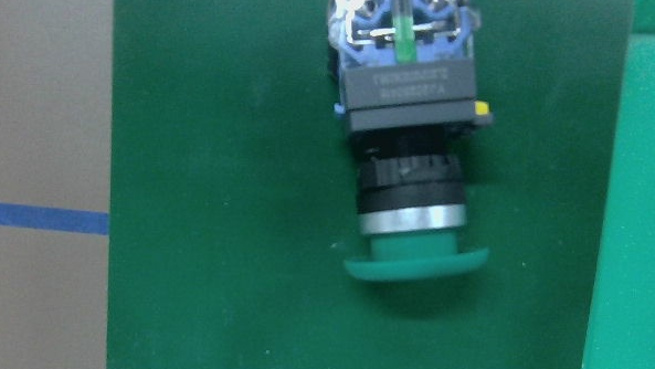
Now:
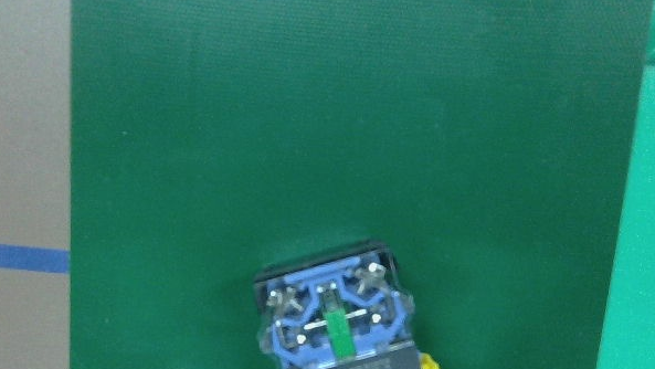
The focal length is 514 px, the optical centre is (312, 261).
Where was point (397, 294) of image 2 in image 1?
moved
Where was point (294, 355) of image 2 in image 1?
moved
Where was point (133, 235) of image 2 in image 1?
[171, 179]
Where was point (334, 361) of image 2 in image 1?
moved
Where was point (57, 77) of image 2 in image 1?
[93, 50]
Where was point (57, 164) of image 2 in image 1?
[93, 130]
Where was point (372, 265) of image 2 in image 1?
moved
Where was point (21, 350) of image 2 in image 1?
[57, 307]
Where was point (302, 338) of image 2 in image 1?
moved
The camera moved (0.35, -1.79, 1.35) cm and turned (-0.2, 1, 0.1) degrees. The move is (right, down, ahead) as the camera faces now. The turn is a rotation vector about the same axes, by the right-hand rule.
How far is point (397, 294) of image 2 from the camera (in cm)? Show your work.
Match in image 1: it moved, so can't triangulate
Depth: about 12.5 cm
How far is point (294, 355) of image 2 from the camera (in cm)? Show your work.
Match in image 1: it moved, so can't triangulate
Depth: about 12.6 cm
